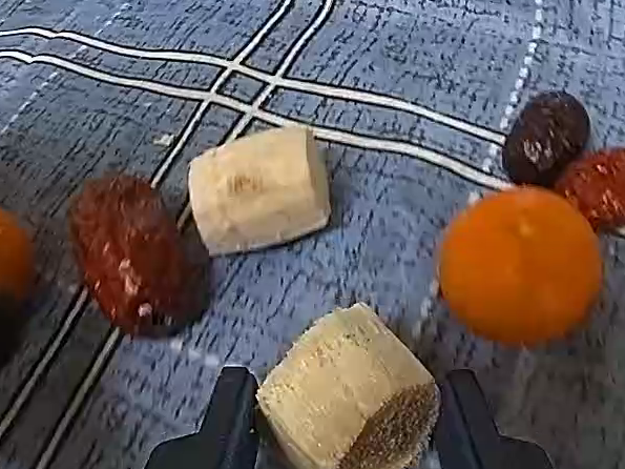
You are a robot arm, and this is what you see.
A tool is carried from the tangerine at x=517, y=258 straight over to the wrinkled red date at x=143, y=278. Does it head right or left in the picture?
left
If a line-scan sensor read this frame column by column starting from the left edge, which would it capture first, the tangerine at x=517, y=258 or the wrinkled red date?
the wrinkled red date
